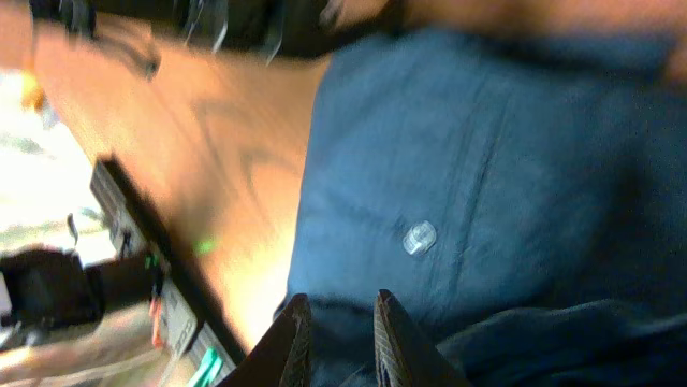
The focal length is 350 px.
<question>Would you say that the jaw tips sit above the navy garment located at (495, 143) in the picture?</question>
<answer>no</answer>
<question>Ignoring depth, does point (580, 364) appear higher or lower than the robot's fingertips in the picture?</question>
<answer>lower</answer>
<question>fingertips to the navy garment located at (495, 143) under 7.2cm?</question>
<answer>no</answer>
